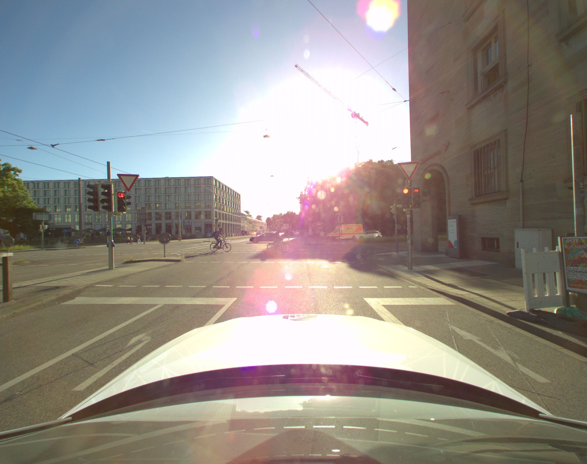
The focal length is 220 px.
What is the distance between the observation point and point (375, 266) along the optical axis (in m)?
9.78

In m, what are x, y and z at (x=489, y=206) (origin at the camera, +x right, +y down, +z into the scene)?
(7.52, -0.92, 8.59)

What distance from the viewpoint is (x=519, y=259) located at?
3601mm

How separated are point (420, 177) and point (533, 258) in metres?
10.9

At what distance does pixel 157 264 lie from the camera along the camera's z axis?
406 inches

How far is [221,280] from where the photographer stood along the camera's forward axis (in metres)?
7.20

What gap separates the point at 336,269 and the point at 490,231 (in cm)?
616

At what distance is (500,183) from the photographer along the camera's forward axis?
8053mm

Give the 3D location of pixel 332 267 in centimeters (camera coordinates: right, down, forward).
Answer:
(156, 161, 978)

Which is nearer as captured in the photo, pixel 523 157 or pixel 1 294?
pixel 1 294

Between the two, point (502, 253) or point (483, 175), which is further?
point (483, 175)

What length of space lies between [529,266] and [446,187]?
8619 millimetres

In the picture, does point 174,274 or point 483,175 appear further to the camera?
point 483,175

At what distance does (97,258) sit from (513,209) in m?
22.5

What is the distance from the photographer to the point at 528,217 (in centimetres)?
715

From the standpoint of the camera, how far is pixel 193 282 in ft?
22.5

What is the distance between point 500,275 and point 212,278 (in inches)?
353

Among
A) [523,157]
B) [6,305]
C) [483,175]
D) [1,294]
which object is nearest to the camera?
[6,305]

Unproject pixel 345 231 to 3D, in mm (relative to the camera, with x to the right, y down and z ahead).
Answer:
(8196, 90, 37289)

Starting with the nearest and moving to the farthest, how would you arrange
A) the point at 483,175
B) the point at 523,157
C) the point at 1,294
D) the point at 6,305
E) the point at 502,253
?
the point at 6,305
the point at 1,294
the point at 523,157
the point at 502,253
the point at 483,175

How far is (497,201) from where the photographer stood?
27.1ft

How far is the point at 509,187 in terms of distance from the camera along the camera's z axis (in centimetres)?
778

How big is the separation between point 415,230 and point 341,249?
19.4 ft
